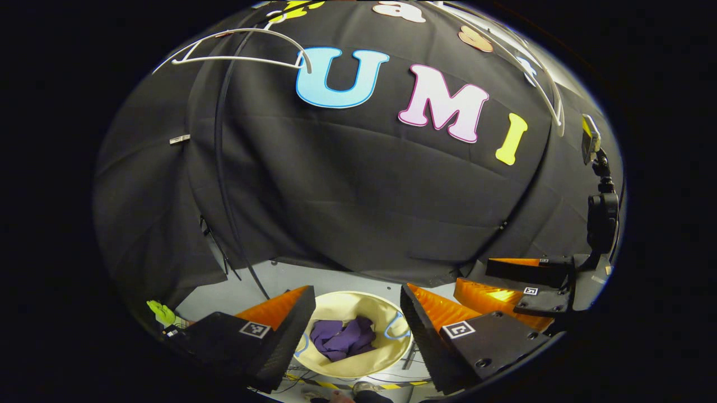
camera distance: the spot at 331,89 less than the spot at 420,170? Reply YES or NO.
YES
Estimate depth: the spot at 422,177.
0.60 m
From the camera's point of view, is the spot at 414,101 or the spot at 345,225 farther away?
the spot at 345,225
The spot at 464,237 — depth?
0.74 m
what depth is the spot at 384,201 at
0.66 m
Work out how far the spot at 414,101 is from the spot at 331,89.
0.26 m
